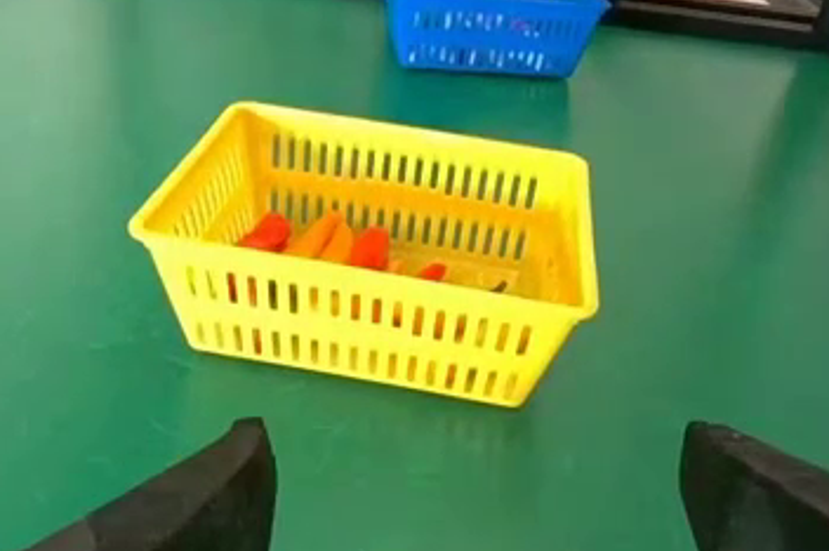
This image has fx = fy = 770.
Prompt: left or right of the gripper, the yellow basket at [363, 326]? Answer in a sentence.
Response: The yellow basket at [363, 326] is positioned to the gripper's left.

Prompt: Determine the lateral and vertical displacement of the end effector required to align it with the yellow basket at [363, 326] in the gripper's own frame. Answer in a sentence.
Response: To center the yellow basket at [363, 326] on the tool axis, the gripper moves 28 mm to the left and 36 mm down.

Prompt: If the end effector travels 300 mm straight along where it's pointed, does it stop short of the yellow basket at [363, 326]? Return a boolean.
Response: False

